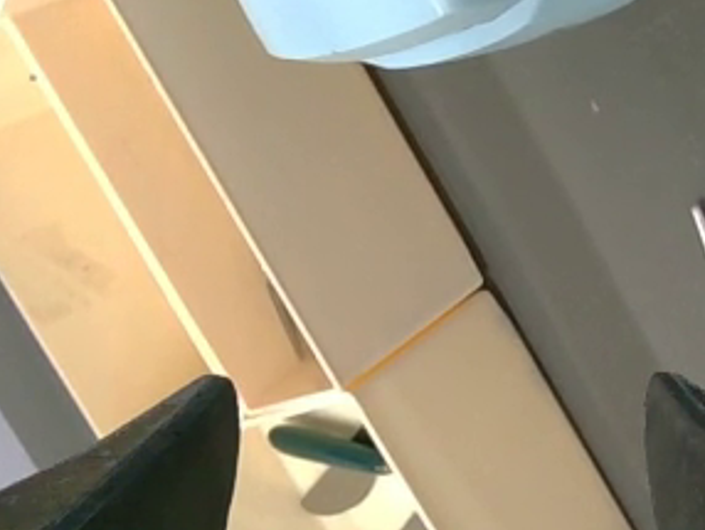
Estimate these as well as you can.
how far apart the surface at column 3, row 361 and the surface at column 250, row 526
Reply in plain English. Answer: The vector from the surface at column 3, row 361 to the surface at column 250, row 526 has a length of 0.396 m.
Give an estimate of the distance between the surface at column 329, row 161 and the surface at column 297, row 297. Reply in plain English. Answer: Measured point to point, the surface at column 329, row 161 and the surface at column 297, row 297 are 0.048 m apart.
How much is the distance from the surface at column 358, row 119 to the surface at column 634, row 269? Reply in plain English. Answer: In the real scene, the surface at column 358, row 119 and the surface at column 634, row 269 are separated by 0.103 m, point to point.
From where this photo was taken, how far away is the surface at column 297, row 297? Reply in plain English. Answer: The distance from the camera to the surface at column 297, row 297 is 0.288 m.
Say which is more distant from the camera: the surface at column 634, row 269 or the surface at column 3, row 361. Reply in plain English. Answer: Of the two, the surface at column 634, row 269 and the surface at column 3, row 361, the farther is the surface at column 3, row 361.
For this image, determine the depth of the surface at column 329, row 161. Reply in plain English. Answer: The surface at column 329, row 161 appears at a camera distance of 0.309 m.
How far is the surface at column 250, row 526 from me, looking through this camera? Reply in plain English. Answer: The range from the camera to the surface at column 250, row 526 is 0.491 m.
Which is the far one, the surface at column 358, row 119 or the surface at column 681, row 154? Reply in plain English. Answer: Of the surface at column 358, row 119 and the surface at column 681, row 154, the one farther from the camera is the surface at column 358, row 119.
